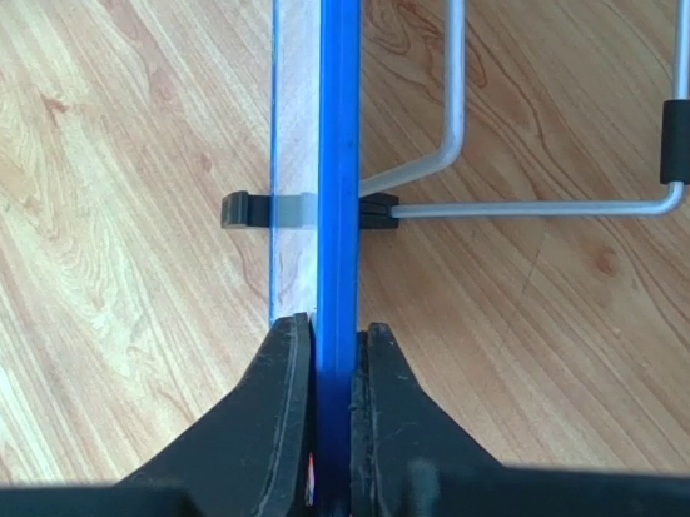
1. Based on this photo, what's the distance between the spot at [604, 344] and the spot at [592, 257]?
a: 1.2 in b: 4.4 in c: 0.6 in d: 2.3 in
a: 1.2 in
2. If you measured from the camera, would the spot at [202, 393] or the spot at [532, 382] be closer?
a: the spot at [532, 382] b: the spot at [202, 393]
a: the spot at [532, 382]
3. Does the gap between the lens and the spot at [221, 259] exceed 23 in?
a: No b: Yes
a: No
